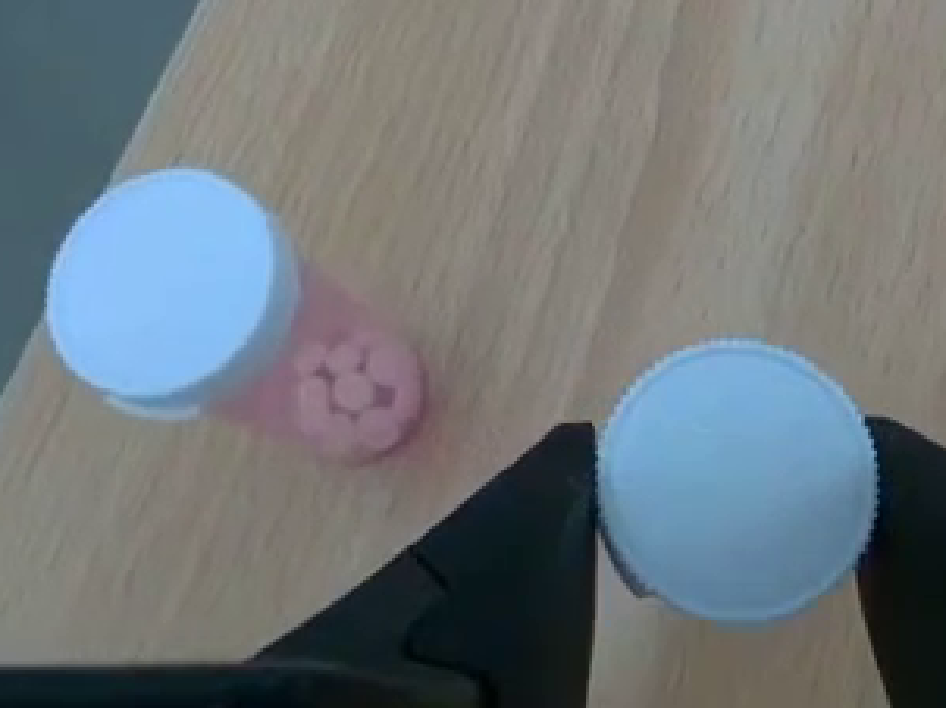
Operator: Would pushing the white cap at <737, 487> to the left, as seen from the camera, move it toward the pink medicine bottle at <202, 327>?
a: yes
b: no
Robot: a
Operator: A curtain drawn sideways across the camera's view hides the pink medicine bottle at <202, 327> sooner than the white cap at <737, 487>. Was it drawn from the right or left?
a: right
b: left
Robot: b
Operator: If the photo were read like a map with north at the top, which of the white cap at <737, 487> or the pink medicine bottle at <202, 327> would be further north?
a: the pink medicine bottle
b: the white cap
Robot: a
